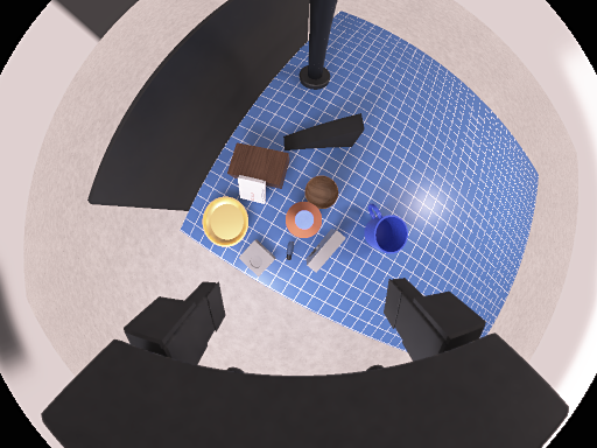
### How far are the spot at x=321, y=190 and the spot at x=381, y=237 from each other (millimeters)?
199 millimeters

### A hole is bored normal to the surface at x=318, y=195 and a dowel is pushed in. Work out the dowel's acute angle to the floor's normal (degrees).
2 deg

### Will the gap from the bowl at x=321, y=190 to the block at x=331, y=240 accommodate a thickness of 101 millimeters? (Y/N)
N

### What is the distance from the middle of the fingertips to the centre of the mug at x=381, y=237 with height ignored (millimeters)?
204 millimeters

